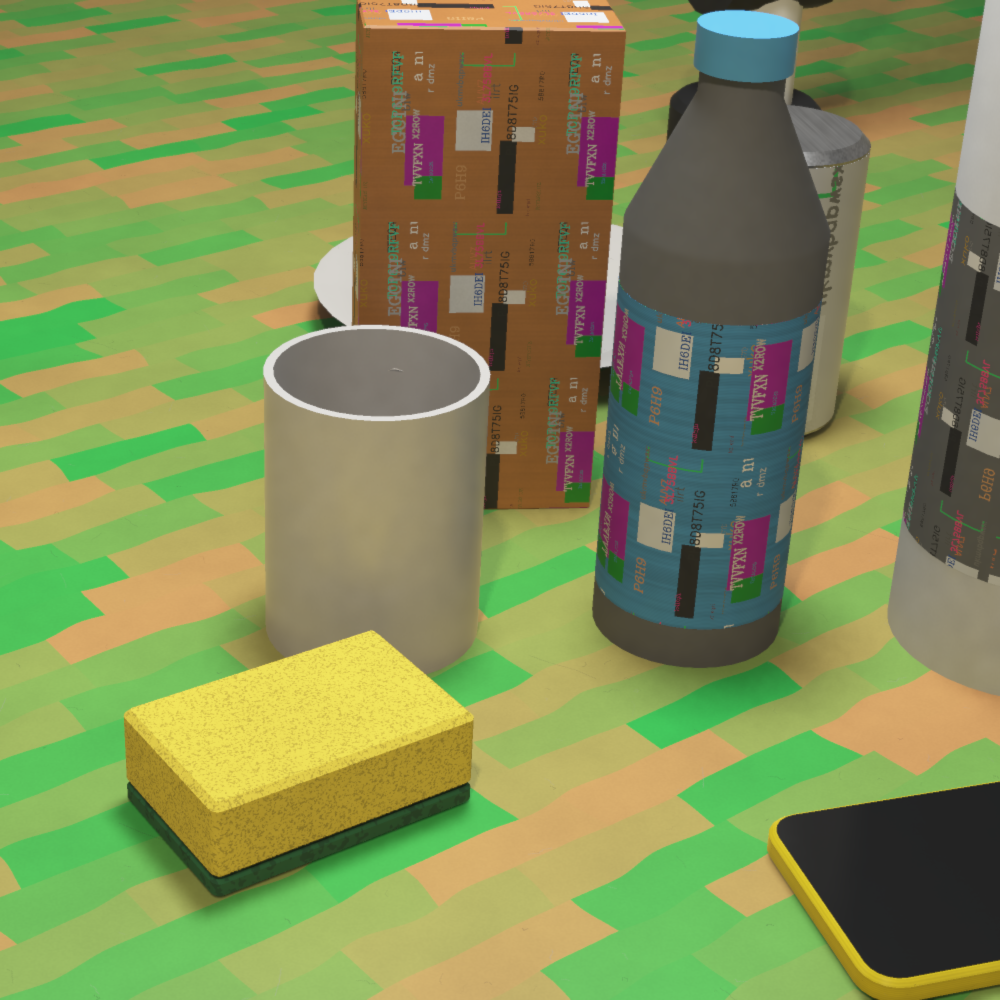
- depth to the mug at (x=375, y=490): 0.625 m
- the mug at (x=375, y=490) ↔ the bottle at (x=712, y=363) distance: 0.110 m
- the point at (x=841, y=961) depth from viewpoint: 0.548 m
- nearer of the sponge at (x=296, y=760) and the box at (x=495, y=211): The sponge
- more distant of the point at (x=706, y=997) / the bottle at (x=712, y=363): The bottle at (x=712, y=363)
- depth to the point at (x=175, y=794): 0.566 m
- the point at (x=169, y=717) z distance from camera: 0.581 m
- camera-to-point at (x=691, y=521) distance: 0.649 m
